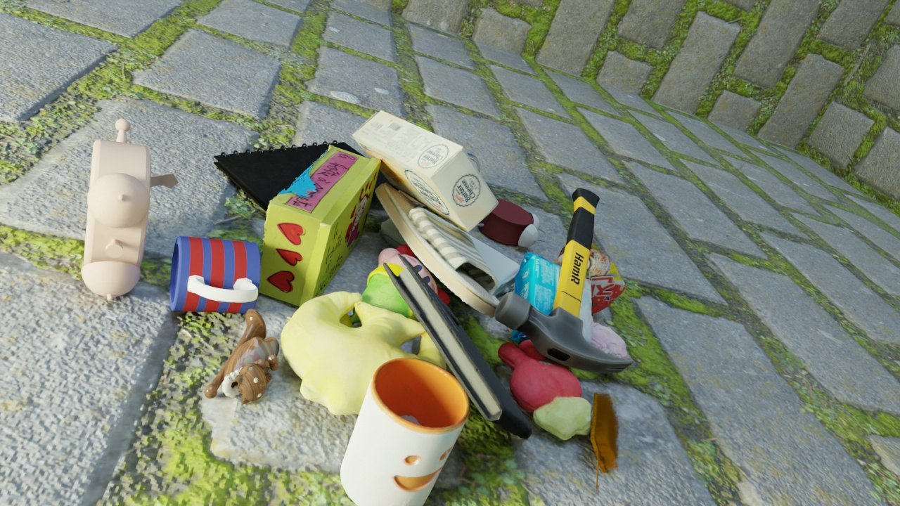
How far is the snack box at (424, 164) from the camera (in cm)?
84.7
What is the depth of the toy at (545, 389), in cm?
71.1
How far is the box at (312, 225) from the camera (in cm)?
78.4
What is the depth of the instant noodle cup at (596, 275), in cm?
96.2
